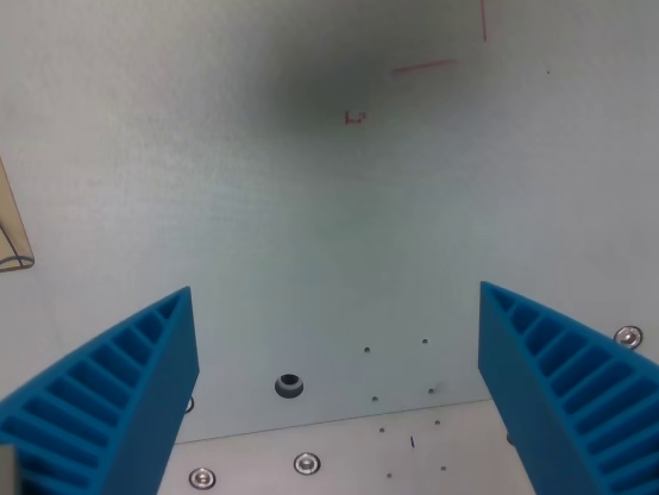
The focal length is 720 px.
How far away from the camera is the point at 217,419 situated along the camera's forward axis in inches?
18.37

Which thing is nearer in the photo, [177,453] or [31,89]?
[31,89]

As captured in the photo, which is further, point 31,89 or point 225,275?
point 225,275

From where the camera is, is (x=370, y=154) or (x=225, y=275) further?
(x=225, y=275)

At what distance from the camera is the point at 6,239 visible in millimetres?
420

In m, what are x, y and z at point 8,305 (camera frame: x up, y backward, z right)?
(-0.035, -0.436, -0.193)

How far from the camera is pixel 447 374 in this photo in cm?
45.8

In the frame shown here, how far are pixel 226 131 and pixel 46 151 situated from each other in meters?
0.100

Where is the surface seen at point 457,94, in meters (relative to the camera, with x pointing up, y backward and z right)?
(0.083, -0.392, 0.069)

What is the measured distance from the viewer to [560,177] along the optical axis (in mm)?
411

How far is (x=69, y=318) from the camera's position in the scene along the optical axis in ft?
1.442

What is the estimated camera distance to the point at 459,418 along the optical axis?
469 mm

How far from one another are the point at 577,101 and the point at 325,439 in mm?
260

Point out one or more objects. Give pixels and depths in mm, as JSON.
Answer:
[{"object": "pale grey-white board", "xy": [301, 194], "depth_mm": 412}]

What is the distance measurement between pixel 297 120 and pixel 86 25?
119 millimetres

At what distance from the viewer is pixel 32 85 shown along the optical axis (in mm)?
387

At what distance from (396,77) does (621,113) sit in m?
0.126

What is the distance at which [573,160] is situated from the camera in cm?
40.7
